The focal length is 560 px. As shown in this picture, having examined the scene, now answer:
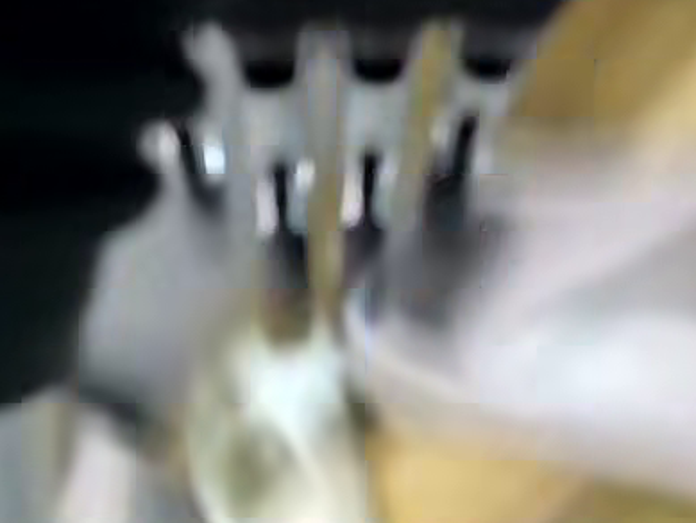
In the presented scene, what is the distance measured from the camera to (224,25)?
8.3 centimetres

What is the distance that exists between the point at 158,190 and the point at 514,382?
0.267ft

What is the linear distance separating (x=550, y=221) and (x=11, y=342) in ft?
0.31

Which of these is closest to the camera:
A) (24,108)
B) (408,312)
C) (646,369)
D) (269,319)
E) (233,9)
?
(24,108)

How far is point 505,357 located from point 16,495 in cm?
8.9

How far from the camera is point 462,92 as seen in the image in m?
0.10

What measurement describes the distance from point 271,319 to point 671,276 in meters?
0.11

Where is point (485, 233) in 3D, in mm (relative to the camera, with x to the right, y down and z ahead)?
(30, -6, 121)

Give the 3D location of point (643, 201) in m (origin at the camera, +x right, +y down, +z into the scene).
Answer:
(0.056, -0.011, 0.108)

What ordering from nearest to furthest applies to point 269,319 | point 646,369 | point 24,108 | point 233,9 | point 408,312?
point 24,108, point 233,9, point 646,369, point 408,312, point 269,319

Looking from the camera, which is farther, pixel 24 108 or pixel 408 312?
pixel 408 312

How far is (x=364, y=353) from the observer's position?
0.429ft

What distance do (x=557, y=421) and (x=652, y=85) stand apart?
0.15 m

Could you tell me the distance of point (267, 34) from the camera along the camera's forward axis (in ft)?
0.28

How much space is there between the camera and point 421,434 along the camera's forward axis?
20.8 cm

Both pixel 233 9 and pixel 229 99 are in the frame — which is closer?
pixel 233 9

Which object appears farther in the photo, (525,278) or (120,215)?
(525,278)

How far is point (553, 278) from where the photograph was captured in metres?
0.11

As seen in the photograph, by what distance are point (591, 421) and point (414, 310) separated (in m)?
0.04

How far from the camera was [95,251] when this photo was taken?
0.07m

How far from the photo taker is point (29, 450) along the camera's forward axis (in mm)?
76

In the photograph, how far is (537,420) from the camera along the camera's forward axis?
0.373 ft

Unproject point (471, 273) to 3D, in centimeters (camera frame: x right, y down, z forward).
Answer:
(2.7, 0.3, 12.1)
